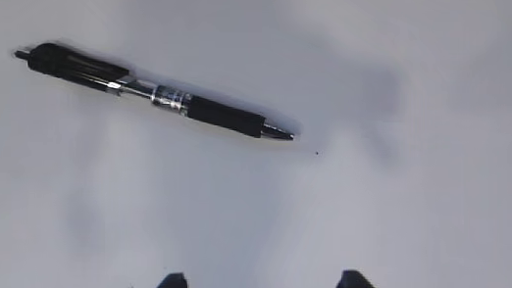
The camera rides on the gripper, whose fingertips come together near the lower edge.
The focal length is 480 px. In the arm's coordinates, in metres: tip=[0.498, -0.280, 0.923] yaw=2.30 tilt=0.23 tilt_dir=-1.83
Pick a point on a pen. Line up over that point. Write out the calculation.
Pen: pixel (58, 61)
Where the gripper would land: (286, 175)
Gap right in the image ≈ -0.115 m
Gap up in the image ≈ 0.057 m
Image right, in the arm's axes = (cos(yaw), sin(yaw)) = (cos(2.30), sin(2.30)) = (-0.666, 0.746)
Image up, in the arm's axes = (-sin(yaw), cos(yaw)) = (-0.746, -0.666)
Move = gap right * image right + gap up * image up = -0.115 * (-0.666, 0.746) + 0.057 * (-0.746, -0.666) = (0.034, -0.124) m
Target = tip + move = (0.498, -0.280) + (0.034, -0.124) = (0.532, -0.404) m
Distance to move = sqrt(0.034^2 + (-0.124)^2) = 0.129 m
Lined up before moving (within 0.02 m)? 0.129 >= 0.02, so no
